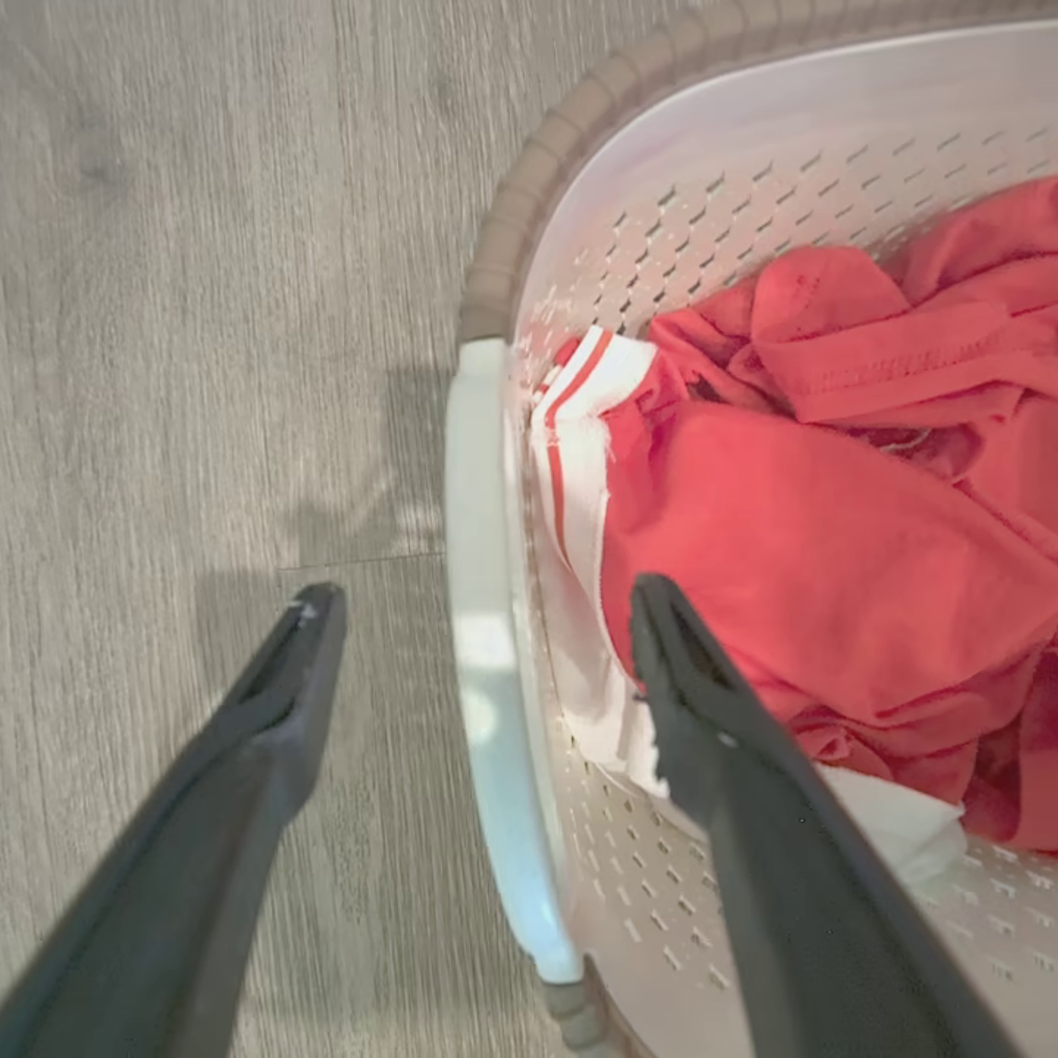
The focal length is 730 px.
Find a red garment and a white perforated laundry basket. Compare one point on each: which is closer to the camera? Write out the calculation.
Red garment: pixel (933, 487), depth ≈ 22.5 cm
White perforated laundry basket: pixel (797, 122), depth ≈ 17.4 cm
Depths: 17.4 < 22.5
Closer to the camera: white perforated laundry basket
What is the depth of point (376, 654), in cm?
29.9
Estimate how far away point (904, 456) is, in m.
0.233
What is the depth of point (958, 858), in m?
0.229
